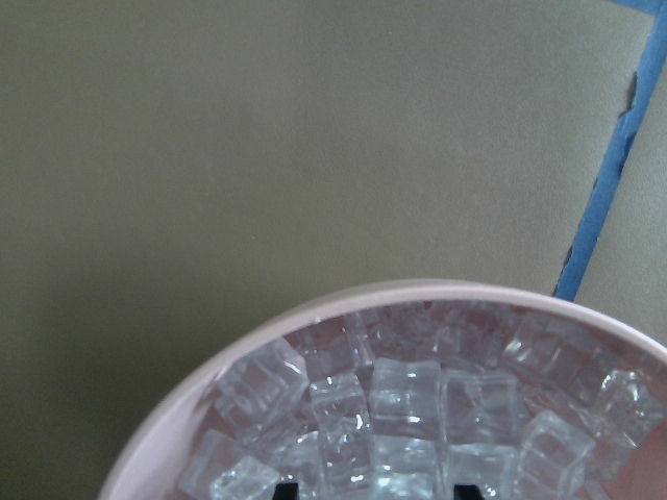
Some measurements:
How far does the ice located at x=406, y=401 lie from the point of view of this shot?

Around 16.8 centimetres.

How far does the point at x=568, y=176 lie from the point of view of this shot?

Around 21.1 centimetres.

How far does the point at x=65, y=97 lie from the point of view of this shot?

Around 20.5 centimetres.

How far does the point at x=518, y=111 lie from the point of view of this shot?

Around 20.6 centimetres.

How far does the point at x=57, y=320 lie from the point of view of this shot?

Around 22.3 centimetres.

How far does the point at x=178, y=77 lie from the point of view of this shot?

Around 20.4 centimetres.

